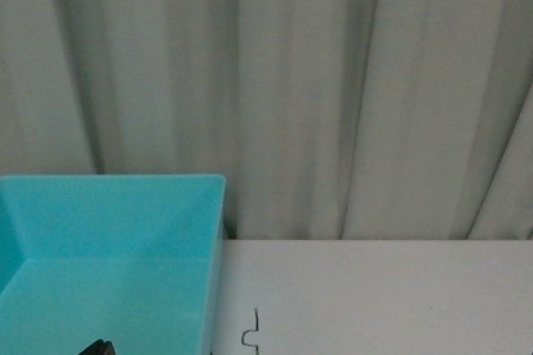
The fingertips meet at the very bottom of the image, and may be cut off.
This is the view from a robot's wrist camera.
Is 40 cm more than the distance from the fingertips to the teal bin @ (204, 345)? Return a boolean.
true
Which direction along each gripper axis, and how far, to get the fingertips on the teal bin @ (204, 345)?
5.3 cm left, then 17.2 cm down, then 19.1 cm forward
